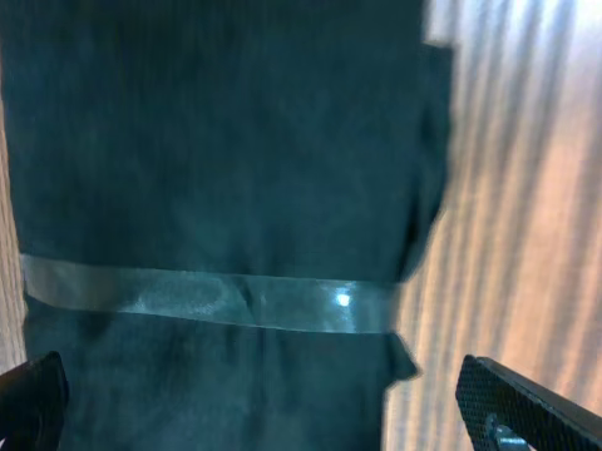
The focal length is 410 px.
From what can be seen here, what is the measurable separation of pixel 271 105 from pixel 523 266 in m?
0.104

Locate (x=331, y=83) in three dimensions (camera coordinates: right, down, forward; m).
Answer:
(0.009, -0.045, 0.129)

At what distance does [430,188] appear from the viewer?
0.459ft

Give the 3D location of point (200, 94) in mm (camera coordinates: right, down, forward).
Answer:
(-33, -43, 130)

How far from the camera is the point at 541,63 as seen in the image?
131 mm

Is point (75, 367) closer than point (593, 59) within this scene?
No

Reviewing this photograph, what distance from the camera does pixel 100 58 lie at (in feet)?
0.419

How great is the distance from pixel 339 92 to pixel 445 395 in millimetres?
123

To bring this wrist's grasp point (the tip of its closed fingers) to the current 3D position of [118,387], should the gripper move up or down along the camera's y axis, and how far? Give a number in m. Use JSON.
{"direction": "down", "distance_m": 0.032}

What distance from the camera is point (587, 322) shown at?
0.155 m

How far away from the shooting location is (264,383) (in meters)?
0.158

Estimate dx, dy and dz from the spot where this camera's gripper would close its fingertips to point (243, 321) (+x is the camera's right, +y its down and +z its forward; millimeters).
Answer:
(-15, 1, 57)

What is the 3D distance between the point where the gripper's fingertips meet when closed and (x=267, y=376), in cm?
6.7

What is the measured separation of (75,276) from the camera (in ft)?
0.493

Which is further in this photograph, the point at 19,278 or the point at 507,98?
the point at 19,278

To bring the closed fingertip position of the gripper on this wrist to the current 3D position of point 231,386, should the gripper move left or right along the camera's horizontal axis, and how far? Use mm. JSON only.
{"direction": "left", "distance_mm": 21}

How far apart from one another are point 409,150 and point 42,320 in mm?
155

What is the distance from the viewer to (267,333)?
15.2cm

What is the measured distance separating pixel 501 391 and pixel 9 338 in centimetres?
18.0

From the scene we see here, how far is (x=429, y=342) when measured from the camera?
0.157 metres

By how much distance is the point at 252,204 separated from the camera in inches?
5.53

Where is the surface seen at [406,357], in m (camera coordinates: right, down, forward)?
(0.040, 0.051, 0.159)

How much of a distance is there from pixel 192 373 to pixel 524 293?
0.128m

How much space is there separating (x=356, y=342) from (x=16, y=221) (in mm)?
137
